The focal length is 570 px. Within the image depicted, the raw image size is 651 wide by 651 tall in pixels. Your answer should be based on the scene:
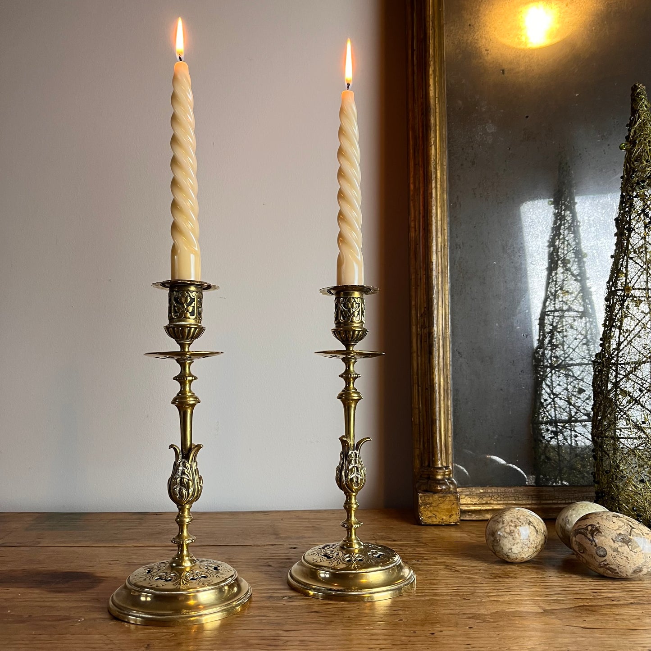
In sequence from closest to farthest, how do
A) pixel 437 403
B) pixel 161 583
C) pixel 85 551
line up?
pixel 161 583 < pixel 85 551 < pixel 437 403

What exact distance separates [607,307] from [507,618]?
47cm

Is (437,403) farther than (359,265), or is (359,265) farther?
(437,403)

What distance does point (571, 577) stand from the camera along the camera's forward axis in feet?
2.03

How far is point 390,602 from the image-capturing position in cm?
56

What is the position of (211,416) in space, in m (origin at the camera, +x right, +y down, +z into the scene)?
(-0.19, 0.15, 0.93)

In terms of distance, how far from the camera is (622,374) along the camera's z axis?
0.77 m

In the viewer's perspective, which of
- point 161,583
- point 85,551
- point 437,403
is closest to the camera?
point 161,583

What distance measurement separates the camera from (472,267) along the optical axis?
90 cm

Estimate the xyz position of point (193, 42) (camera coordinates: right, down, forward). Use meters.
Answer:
(-0.22, -0.48, 0.96)

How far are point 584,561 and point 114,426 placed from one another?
701 mm

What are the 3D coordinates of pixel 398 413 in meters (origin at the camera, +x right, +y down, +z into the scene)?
(0.12, 0.15, 0.94)

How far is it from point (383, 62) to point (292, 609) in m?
0.85

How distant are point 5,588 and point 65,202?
0.60 m

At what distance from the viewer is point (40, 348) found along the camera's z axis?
92 centimetres

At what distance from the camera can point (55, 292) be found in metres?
0.93

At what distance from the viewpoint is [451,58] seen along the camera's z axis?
0.92 metres

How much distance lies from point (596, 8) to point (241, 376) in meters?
0.84

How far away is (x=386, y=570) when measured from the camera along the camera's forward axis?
1.92 ft

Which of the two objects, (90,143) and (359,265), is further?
(90,143)

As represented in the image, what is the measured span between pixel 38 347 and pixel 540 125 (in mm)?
888

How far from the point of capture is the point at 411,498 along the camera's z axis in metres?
0.94
